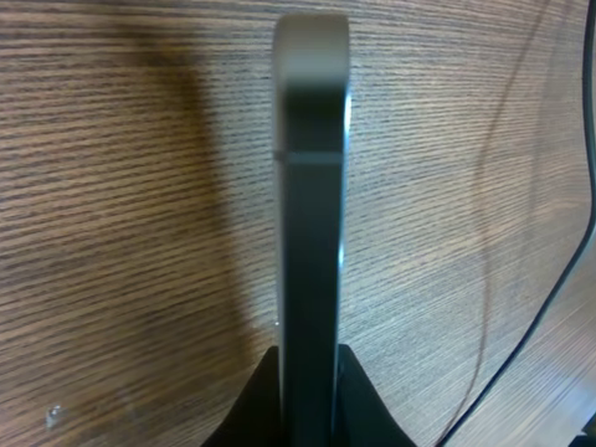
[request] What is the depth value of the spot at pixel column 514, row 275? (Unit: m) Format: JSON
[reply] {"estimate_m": 0.265}
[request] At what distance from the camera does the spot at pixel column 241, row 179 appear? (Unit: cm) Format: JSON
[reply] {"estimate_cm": 12.5}
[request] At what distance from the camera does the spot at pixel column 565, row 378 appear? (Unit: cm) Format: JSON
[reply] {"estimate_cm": 42.3}
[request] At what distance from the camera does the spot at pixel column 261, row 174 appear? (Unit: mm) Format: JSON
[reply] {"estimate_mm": 129}
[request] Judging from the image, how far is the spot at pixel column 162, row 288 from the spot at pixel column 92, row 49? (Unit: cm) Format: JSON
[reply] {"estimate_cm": 6.5}
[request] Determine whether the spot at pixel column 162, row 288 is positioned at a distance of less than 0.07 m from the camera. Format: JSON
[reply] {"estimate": false}
